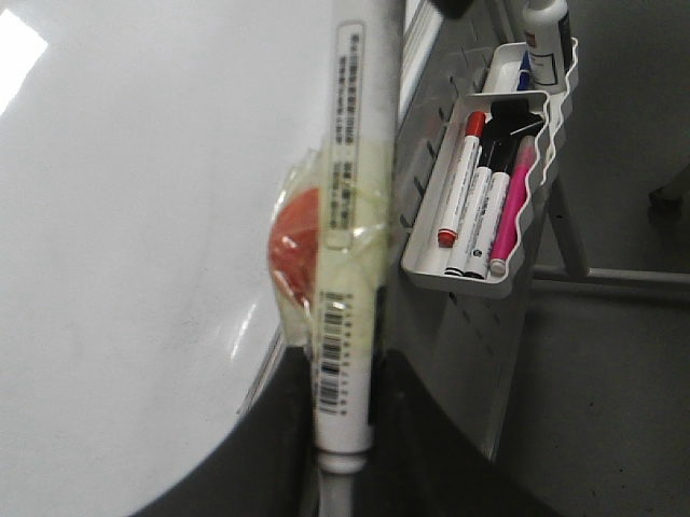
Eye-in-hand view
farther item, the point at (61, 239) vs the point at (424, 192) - The point at (424, 192)
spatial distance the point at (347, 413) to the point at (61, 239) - 190 millimetres
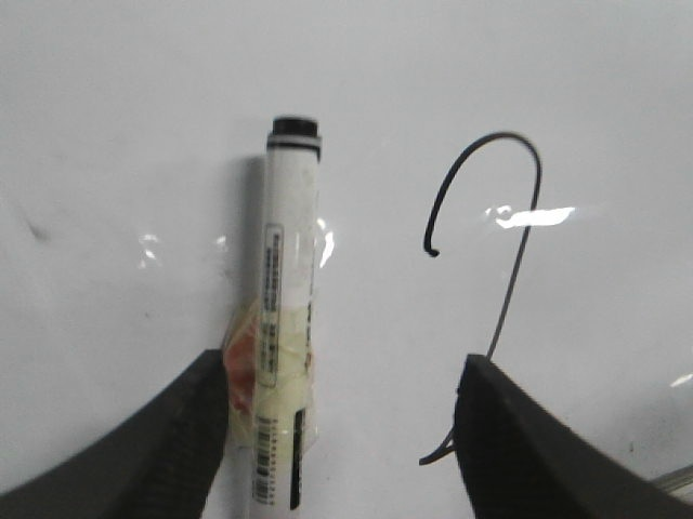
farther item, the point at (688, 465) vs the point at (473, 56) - The point at (688, 465)
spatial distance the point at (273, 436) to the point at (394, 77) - 119 millimetres
